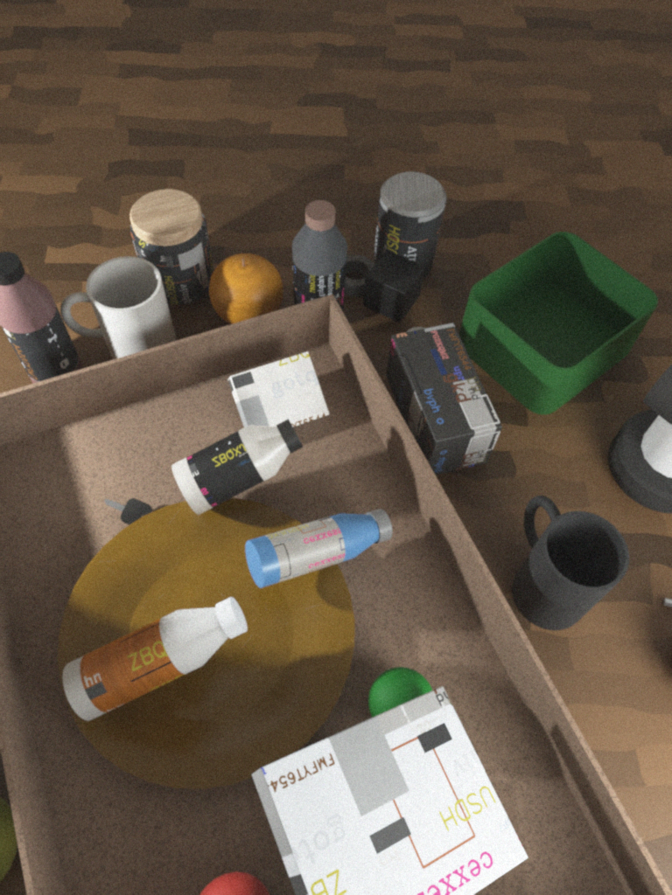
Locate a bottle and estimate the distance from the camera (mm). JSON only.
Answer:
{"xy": [314, 545], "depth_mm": 617}

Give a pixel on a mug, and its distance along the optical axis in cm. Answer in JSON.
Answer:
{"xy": [576, 558], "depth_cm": 66.4}

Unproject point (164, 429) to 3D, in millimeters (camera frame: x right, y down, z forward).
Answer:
(-180, -19, 754)

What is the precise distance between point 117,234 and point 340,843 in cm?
73.9

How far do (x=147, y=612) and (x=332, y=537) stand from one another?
18.3 centimetres

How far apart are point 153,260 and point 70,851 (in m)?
0.56

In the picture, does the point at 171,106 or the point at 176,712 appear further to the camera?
the point at 171,106

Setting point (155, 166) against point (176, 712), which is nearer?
point (176, 712)

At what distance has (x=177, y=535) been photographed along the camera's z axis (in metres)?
0.68

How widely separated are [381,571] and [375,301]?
1.073 ft

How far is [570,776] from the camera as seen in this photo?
22.77 inches

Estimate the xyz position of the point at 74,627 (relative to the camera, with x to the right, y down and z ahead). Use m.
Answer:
(-0.227, 0.157, 0.623)

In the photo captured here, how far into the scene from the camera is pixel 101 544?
2.247ft

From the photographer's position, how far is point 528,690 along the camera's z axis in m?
0.60

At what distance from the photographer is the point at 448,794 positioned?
50.8cm

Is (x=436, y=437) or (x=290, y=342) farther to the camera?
(x=290, y=342)

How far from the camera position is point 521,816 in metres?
0.57

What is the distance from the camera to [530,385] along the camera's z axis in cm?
75.8

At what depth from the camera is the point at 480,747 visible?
601 millimetres
